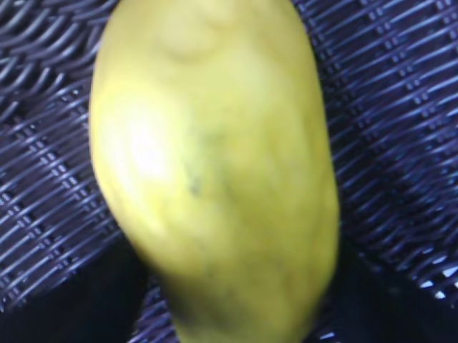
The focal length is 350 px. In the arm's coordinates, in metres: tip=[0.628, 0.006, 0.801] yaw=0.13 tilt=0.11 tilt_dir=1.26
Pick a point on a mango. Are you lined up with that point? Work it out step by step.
Mango: pixel (215, 165)
Going straight down, the gripper lands at: (237, 256)
Gap right in the picture ≈ -0.007 m
Gap up in the picture ≈ 0.040 m
Picture right, in the arm's axes = (cos(yaw), sin(yaw)) = (cos(0.13), sin(0.13)) = (0.992, 0.130)
Picture up, in the arm's axes = (-sin(yaw), cos(yaw)) = (-0.130, 0.992)
Move = gap right × picture right + gap up × picture up = -0.007 × (0.992, 0.130) + 0.040 × (-0.130, 0.992) = (-0.012, 0.039) m
Target = tip + move = (0.628, 0.006) + (-0.012, 0.039) = (0.616, 0.045) m
Length of the move = √((-0.012)² + 0.039²) = 0.041 m
Lined up (within 0.02 m)? 0.041 ≥ 0.02, so no
